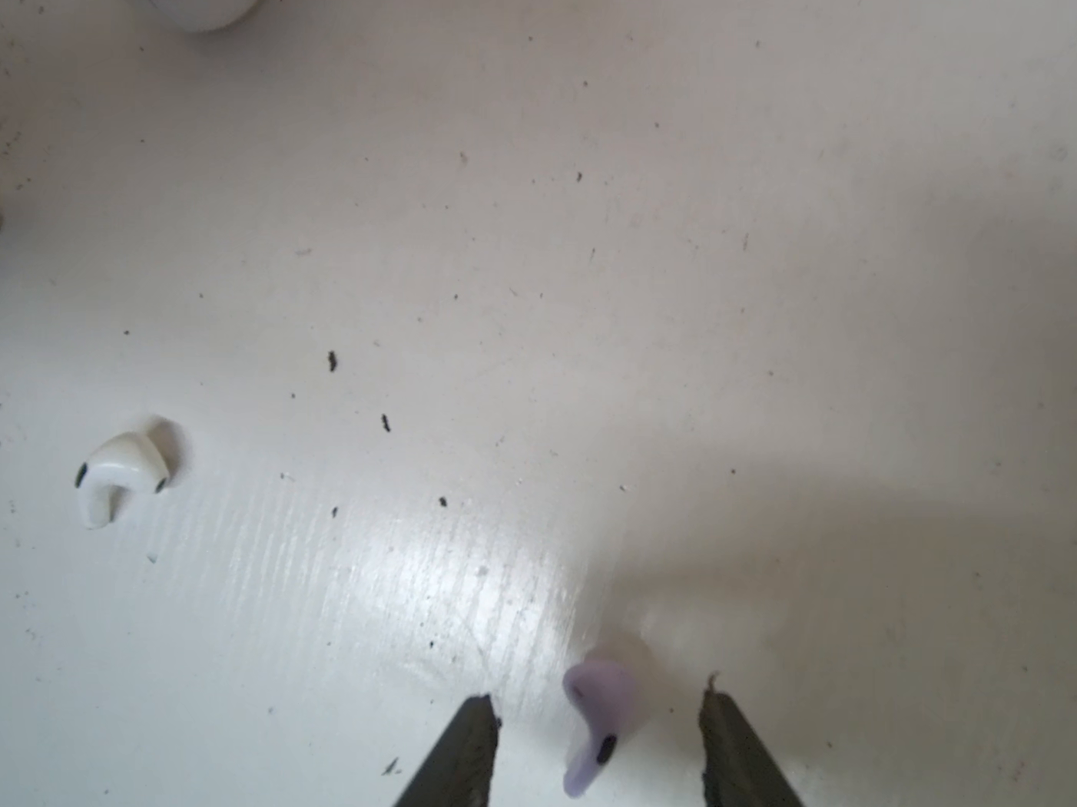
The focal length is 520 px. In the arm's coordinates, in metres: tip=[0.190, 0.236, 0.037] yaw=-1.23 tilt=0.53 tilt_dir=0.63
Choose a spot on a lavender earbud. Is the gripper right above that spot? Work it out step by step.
Lavender earbud: at (601, 686)
Where the gripper would land: (604, 680)
Error right in the image ≈ -0.001 m
Error up in the image ≈ -0.002 m
Image right, in the arm's axes = (cos(yaw), sin(yaw)) = (cos(-1.23), sin(-1.23)) = (0.334, -0.942)
Image up, in the arm's axes = (-sin(yaw), cos(yaw)) = (0.942, 0.334)
Move = error right × image right + error up × image up = -0.001 × (0.334, -0.942) + (-0.002) × (0.942, 0.334) = (-0.002, 0.000) m
Target = tip + move = (0.190, 0.236) + (-0.002, 0.000) = (0.188, 0.236) m
Distance to move = √((-0.002)² + 0.000²) = 0.002 m
Lined up (within 0.02 m)? 0.002 < 0.02, so yes
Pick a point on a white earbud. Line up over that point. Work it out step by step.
White earbud: at (124, 465)
Where the gripper would land: (604, 680)
Error right in the image ≈ -0.123 m
Error up in the image ≈ 0.043 m
Image right, in the arm's axes = (cos(yaw), sin(yaw)) = (cos(-1.23), sin(-1.23)) = (0.334, -0.942)
Image up, in the arm's axes = (-sin(yaw), cos(yaw)) = (0.942, 0.334)
Move = error right × image right + error up × image up = -0.123 × (0.334, -0.942) + 0.043 × (0.942, 0.334) = (-0.001, 0.130) m
Target = tip + move = (0.190, 0.236) + (-0.001, 0.130) = (0.189, 0.366) m
Distance to move = √((-0.001)² + 0.130²) = 0.130 m
Lined up already (within 0.02 m)? 0.130 ≥ 0.02, so no
